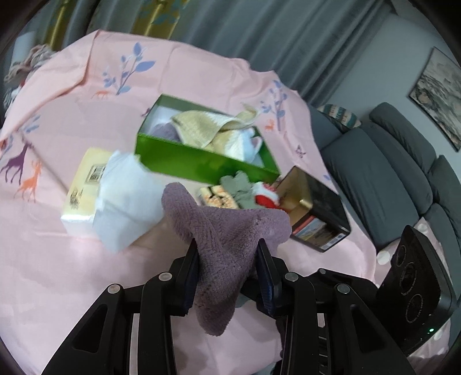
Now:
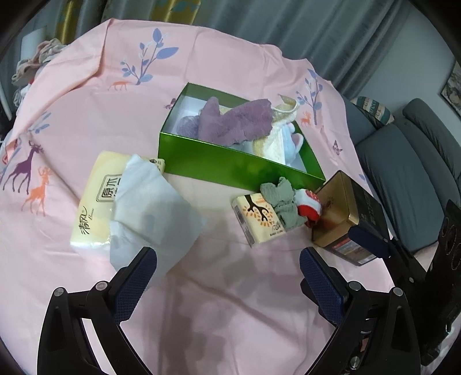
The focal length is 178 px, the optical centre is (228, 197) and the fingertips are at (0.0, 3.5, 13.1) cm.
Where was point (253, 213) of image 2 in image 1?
[214, 200]
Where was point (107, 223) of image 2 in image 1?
[93, 200]
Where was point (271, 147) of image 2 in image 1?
[232, 149]
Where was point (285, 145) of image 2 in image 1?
[244, 146]
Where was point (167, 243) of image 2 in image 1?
[140, 217]
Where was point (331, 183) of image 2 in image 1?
[288, 177]
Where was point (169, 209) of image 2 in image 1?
[143, 191]
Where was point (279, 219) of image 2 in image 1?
[237, 205]
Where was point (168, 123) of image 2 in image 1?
[143, 128]
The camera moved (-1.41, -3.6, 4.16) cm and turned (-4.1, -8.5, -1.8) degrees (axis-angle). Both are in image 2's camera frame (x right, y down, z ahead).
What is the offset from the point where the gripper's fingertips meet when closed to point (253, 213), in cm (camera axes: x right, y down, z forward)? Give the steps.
In image 1: (214, 200)
Lens distortion: small
With the camera's turn undone = (214, 200) rotated by (4.1, 8.5, 1.8) degrees = (241, 187)
Shift in y = 187 - 213 = -26 px
Pixels from centre = 187 - 197 = -10 px
Depth = (focal length * move down - pixels from centre * move ahead) / shift = (178 * (-3.6) - (-10) * 4.16) / (-26) = (-640.8 - (-41.6)) / (-26) = -599.2 / (-26) = 23.0 cm
Right of the camera = (x - centre x) * depth / focal length = (253 - 228) * 23.0 / 178 = 3.2 cm
Down from the camera = (y - centre y) * depth / focal length = (213 - 197) * 23.0 / 178 = 2.1 cm
Offset = (right, down, depth) - fingertips = (3.2, 2.1, 23.0) - (0.0, 3.5, 13.1) = (3.2, -1.4, 9.9) cm
If I closed now, would that point be between the fingertips? no
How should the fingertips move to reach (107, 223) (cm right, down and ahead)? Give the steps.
In image 1: (93, 200)
Lens distortion: too large to triangulate
Estimated depth ≈ 12.9 cm
Right of the camera ≈ -10.7 cm
Down from the camera ≈ 2.3 cm
Offset = (right, down, depth) - fingertips = (-10.7, 2.3, 12.9) - (0.0, 3.5, 13.1) = (-10.7, -1.2, -0.2) cm
If I closed now, would that point be between the fingertips? no
